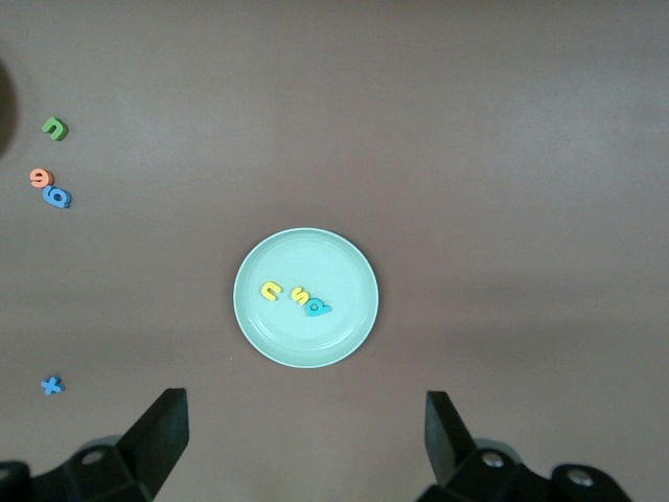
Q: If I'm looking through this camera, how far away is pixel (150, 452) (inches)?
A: Somewhere near 4.7 in.
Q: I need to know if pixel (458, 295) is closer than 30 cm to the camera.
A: no
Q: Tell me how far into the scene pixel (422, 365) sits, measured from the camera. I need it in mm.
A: It's about 594 mm away.
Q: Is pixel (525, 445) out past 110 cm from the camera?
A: no
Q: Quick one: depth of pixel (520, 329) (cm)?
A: Pixel (520, 329) sits about 58.5 cm away.
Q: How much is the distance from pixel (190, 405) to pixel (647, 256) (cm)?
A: About 69.9 cm.
